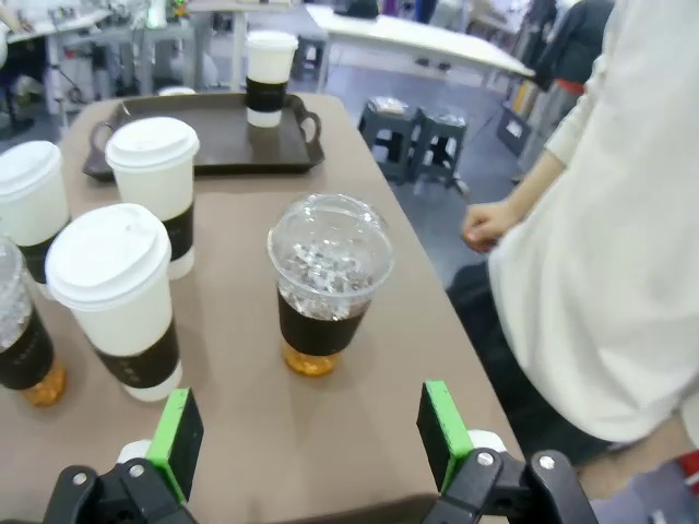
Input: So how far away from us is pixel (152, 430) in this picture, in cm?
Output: 29.6 centimetres
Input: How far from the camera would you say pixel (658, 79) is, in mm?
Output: 266 millimetres
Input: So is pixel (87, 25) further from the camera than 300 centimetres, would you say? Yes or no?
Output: no
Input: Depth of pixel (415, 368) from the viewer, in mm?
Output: 393 millimetres
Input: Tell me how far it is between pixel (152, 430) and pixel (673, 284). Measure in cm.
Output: 49.7 centimetres
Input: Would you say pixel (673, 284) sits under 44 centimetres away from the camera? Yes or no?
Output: yes
